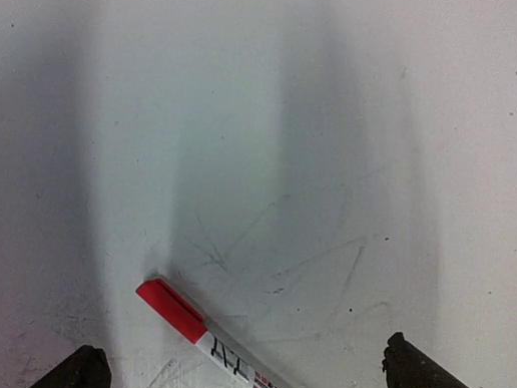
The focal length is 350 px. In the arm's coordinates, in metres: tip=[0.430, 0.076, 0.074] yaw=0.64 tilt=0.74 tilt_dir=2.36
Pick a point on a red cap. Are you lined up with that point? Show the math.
Red cap: pixel (173, 311)
Where the gripper would land if lowered vertically: (268, 331)
Gap right in the image ~ -0.048 m
Gap up in the image ~ 0.011 m
Image right, in the arm's axes = (cos(yaw), sin(yaw)) = (cos(0.64), sin(0.64)) = (0.802, 0.597)
Image up, in the arm's axes = (-sin(yaw), cos(yaw)) = (-0.597, 0.802)
Move = gap right * image right + gap up * image up = -0.048 * (0.802, 0.597) + 0.011 * (-0.597, 0.802) = (-0.045, -0.020) m
Target = tip + move = (0.430, 0.076) + (-0.045, -0.020) = (0.385, 0.056) m
Length of the move = sqrt((-0.045)**2 + (-0.020)**2) = 0.049 m
Lined up (within 0.02 m)? 0.049 >= 0.02, so no
